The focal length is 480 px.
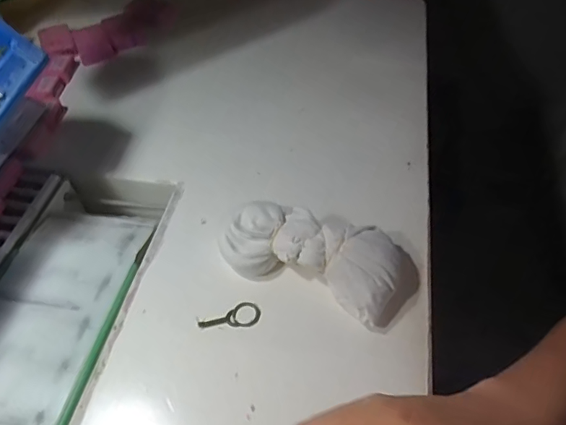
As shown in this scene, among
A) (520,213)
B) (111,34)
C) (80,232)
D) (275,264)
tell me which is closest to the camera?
(275,264)

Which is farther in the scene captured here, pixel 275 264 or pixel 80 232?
pixel 80 232

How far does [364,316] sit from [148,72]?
43.7 centimetres

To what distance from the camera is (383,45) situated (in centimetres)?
61.3

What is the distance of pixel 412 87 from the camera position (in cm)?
61.8

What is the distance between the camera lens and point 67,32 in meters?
0.692

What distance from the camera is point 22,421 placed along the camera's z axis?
349 millimetres

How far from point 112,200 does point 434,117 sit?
108.6 cm

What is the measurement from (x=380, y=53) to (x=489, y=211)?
647mm

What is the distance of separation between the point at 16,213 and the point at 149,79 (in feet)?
0.809

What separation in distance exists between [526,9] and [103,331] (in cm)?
105.2

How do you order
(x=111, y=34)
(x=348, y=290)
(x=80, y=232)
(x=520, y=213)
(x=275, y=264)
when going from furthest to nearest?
(x=520, y=213), (x=111, y=34), (x=80, y=232), (x=275, y=264), (x=348, y=290)

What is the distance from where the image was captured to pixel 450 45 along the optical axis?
3.939 feet

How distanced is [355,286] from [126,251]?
216 millimetres

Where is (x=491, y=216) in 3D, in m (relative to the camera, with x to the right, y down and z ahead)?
(0.488, 0.009, 1.114)

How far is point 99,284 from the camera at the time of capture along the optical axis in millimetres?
417

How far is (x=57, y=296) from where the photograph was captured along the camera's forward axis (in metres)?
0.411

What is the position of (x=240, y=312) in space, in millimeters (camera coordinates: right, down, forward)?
(-36, 86, 407)

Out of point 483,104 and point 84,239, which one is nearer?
point 84,239

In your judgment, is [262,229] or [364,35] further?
[364,35]

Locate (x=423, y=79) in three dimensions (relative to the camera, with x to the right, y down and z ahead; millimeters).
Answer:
(183, -173, 619)

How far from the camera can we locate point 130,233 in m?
0.467

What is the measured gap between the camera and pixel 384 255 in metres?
0.389
